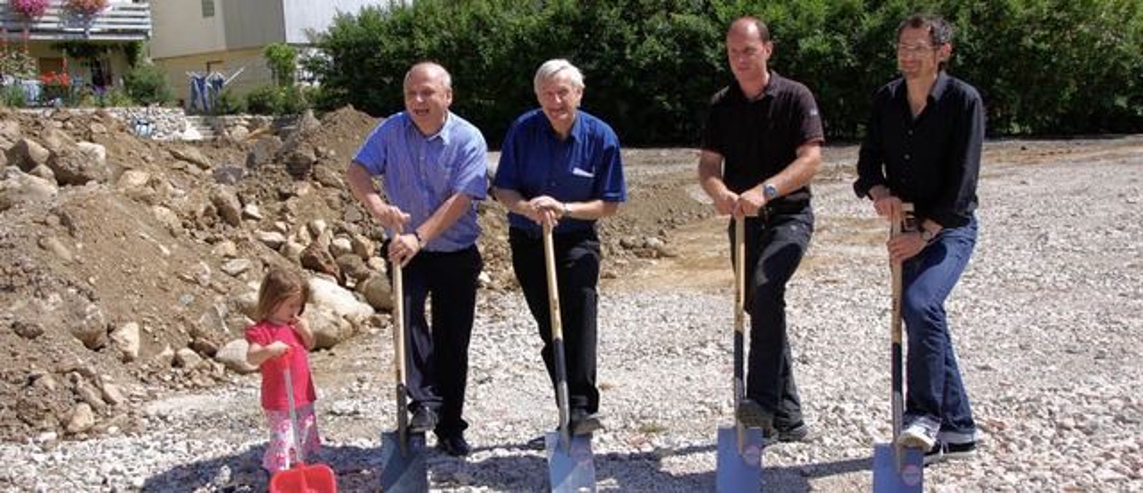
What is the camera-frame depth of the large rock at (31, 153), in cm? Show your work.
Edges: (13, 145), (46, 163)
Physical size across the view ≈ 32.0 cm
Apparent size = √((46 − 13)² + (163 − 145)²) = 38 px
Focal length ≈ 1070 px
Depth = focal length × physical size / apparent size = 1070 × 32.0 / 38 = 901.1 cm
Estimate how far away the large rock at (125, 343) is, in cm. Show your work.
Edges: (126, 322), (126, 362)
Physical size across the view ≈ 25.2 cm
Apparent size = 362 − 322 = 40 px
Depth = focal length × physical size / apparent size = 1070 × 25.2 / 40 = 674.1 cm
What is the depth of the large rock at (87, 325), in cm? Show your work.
Edges: (91, 303), (91, 349)
Physical size across the view ≈ 28.5 cm
Apparent size = 349 − 303 = 46 px
Depth = focal length × physical size / apparent size = 1070 × 28.5 / 46 = 662.9 cm
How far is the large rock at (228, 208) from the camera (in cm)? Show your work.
Edges: (215, 186), (240, 225)
Physical size across the view ≈ 39.5 cm
Apparent size = √((240 − 215)² + (225 − 186)²) = 46 px
Depth = focal length × physical size / apparent size = 1070 × 39.5 / 46 = 918.8 cm
